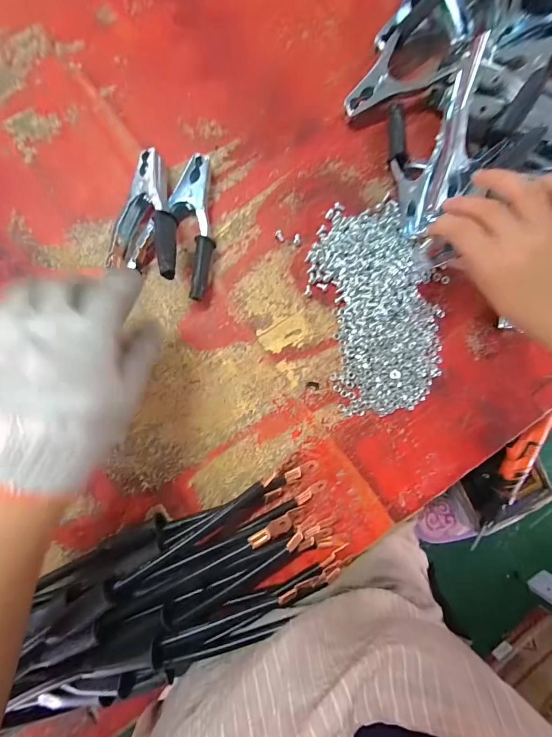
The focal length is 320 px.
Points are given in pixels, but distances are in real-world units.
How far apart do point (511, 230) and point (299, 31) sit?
13.51 inches

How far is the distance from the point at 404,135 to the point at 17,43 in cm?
42.8

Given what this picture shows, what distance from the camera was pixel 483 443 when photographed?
0.342 m

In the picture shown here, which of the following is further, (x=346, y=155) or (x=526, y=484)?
(x=526, y=484)

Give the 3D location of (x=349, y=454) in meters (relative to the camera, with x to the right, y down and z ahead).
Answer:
(0.075, 0.088, 0.332)

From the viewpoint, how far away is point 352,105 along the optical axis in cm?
34.5

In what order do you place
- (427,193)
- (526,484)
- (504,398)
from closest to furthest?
(427,193) → (504,398) → (526,484)

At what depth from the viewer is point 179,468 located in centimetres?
32.2

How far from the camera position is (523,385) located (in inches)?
13.87

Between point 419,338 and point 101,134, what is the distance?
39.8 cm

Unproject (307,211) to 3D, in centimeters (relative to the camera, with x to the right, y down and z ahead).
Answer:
(3.4, -17.0, 35.1)

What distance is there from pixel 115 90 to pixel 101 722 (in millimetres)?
629

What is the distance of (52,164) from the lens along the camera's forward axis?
1.113ft

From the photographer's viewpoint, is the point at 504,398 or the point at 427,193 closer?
the point at 427,193

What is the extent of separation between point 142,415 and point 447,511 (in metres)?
0.629

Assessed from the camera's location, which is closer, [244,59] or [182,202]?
[182,202]

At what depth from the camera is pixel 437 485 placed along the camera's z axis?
0.335 meters

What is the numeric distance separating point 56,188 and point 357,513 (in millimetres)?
453

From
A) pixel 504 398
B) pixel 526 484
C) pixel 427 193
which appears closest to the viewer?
pixel 427 193

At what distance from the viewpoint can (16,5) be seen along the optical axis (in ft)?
1.161

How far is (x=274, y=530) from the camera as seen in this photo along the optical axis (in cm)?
27.4

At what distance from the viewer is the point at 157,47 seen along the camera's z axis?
36.1 centimetres

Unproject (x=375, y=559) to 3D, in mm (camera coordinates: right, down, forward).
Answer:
(100, 192, 327)
